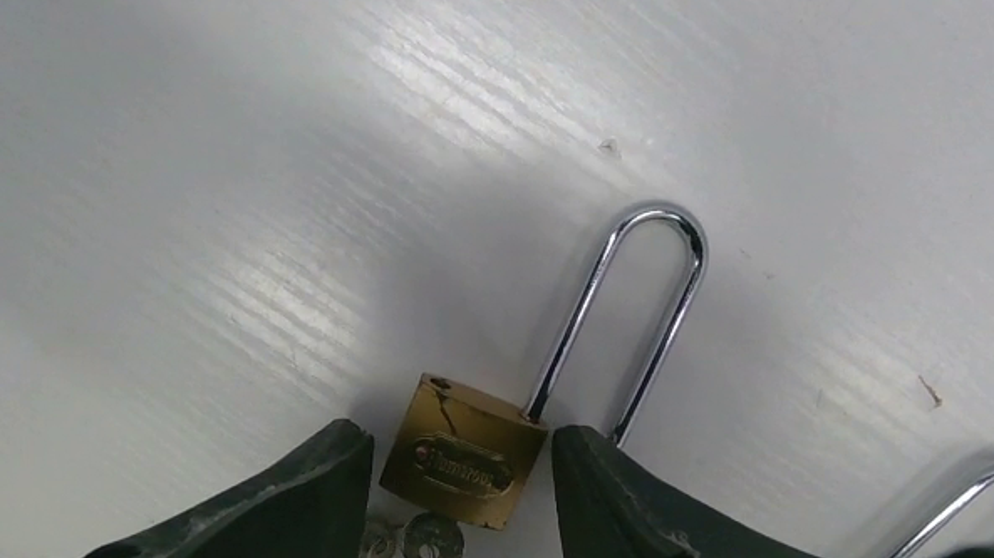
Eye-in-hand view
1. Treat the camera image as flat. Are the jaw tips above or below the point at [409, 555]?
above
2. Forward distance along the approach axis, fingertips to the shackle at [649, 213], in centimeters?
3.1
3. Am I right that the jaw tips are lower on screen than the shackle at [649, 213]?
yes
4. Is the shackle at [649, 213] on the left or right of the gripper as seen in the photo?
right
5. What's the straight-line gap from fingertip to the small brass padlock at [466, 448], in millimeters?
8
